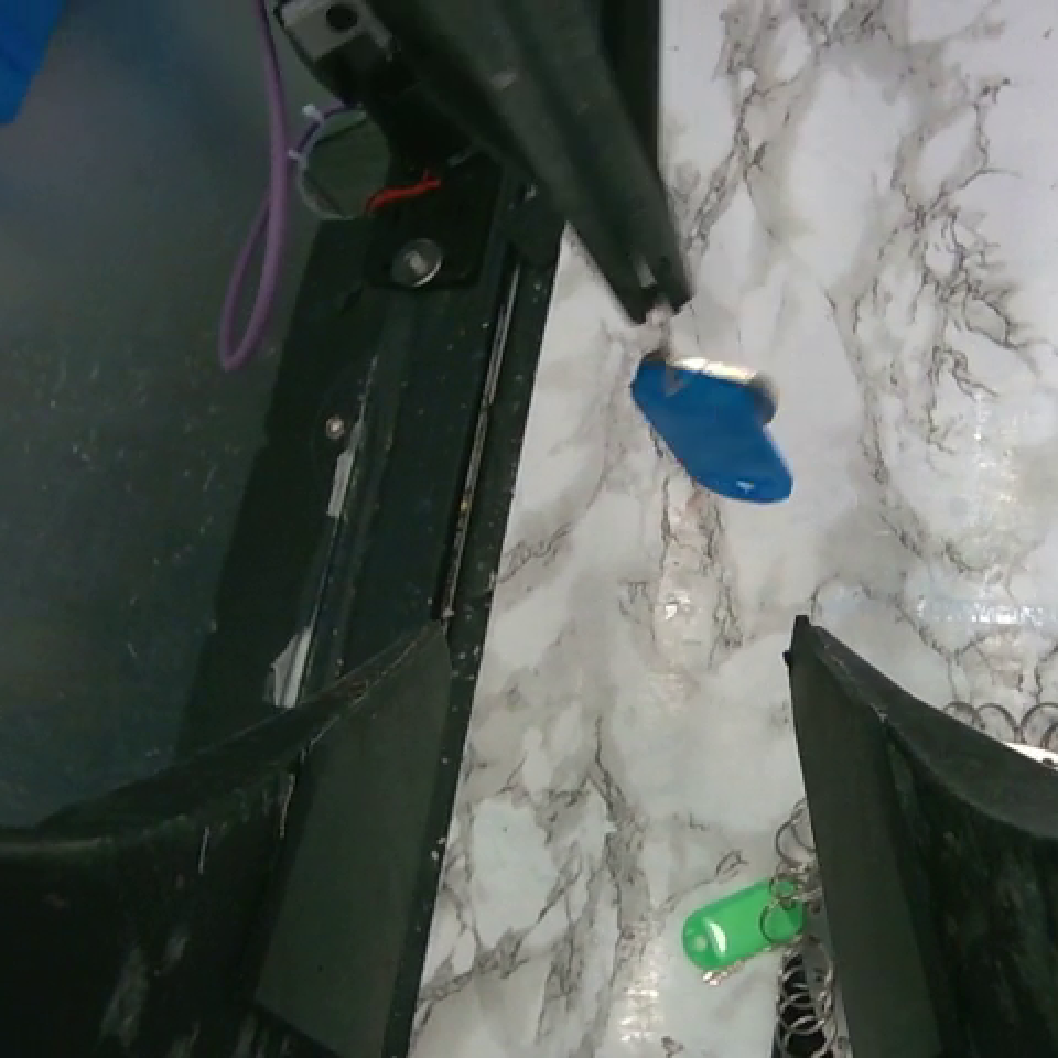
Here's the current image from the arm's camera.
**Question:** Along its longest axis, how long is the green key tag?
[A] 95 mm
[B] 48 mm
[C] 24 mm
[D] 12 mm
**Answer:** [B]

**Question:** From this vantage point, how far off is the green key tag?
[A] 324 mm
[B] 216 mm
**Answer:** [A]

